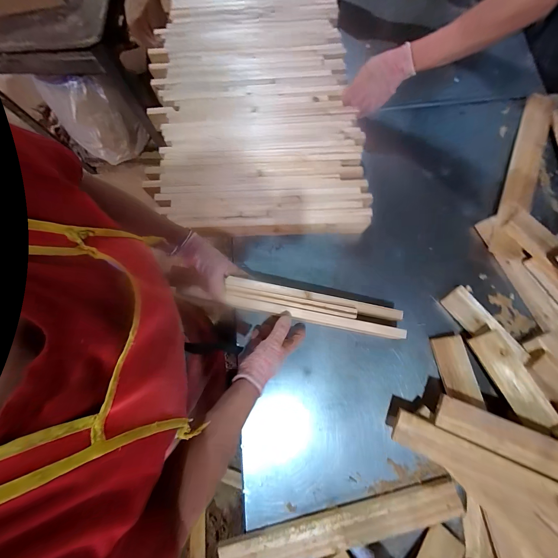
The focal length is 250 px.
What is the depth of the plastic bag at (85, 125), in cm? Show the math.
Edge pixels: (32, 78), (142, 151)
True size ~ 62.4 cm
Apparent size = sqrt((142 - 32)**2 + (151 - 78)**2) = 132 px
Depth = focal length * true size / apparent size = 250 * 62.4 / 132 = 118.2 cm
